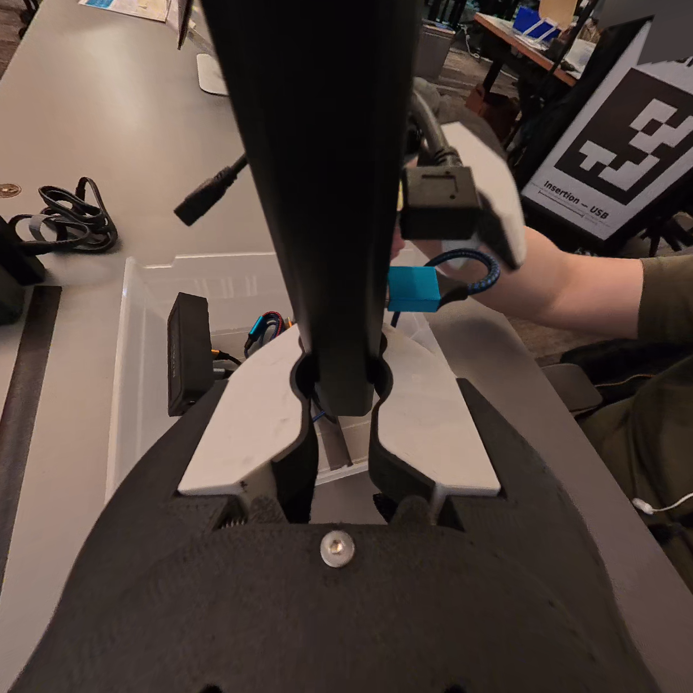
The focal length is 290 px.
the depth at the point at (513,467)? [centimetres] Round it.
7
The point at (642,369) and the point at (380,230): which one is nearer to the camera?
point at (380,230)
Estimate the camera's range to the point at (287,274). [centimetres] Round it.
7
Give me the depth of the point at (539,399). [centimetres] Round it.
39
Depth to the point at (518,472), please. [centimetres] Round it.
7
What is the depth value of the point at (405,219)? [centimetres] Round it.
8
